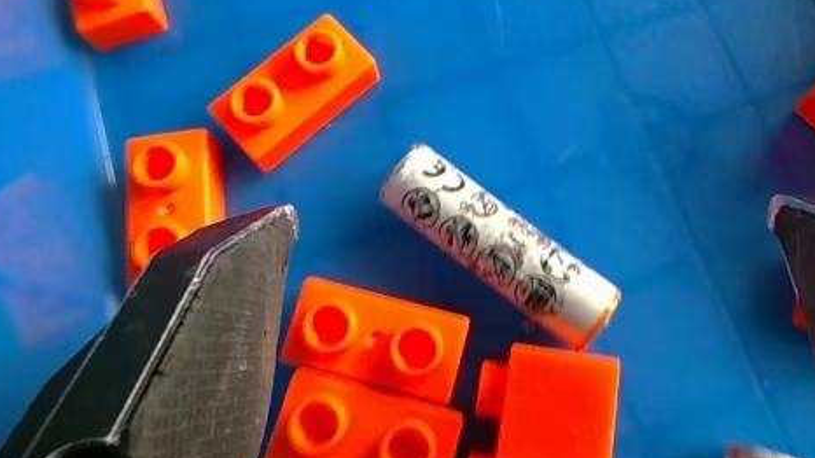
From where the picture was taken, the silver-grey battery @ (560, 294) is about five inches away.
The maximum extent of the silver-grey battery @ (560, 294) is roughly two inches.
